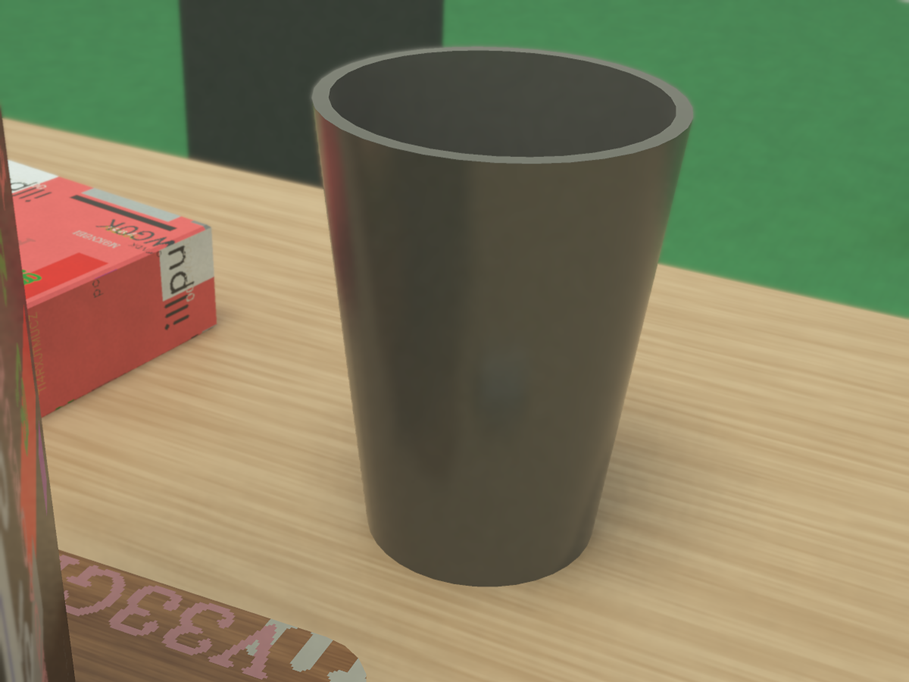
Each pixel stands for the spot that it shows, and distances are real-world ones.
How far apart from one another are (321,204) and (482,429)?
20.8 cm

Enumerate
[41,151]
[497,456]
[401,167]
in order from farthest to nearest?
[41,151] > [497,456] > [401,167]

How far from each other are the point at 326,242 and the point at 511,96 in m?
0.146

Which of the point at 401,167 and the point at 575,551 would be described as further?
the point at 575,551

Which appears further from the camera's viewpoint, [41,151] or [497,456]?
[41,151]

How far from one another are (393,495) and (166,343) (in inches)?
4.16

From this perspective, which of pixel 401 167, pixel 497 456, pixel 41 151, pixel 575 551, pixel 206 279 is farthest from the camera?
pixel 41 151

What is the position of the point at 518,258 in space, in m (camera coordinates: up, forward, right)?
(0.013, 0.215, 0.010)

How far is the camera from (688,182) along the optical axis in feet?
8.997

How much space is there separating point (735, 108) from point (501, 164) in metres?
3.116

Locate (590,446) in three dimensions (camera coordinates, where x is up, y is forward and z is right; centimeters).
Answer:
(-2.0, 24.7, 2.5)

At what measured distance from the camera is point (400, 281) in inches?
8.79

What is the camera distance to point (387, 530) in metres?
0.260

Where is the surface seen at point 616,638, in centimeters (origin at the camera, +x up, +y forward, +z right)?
(-5.5, 24.4, 3.0)

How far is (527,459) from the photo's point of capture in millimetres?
240

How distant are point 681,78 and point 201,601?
10.857 feet

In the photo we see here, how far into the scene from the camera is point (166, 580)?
255 millimetres

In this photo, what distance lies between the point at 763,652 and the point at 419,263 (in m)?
0.097

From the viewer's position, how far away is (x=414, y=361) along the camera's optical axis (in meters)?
0.231

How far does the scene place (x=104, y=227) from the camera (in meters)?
0.331

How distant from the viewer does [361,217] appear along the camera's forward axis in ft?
0.730

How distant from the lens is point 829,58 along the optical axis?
143.04 inches
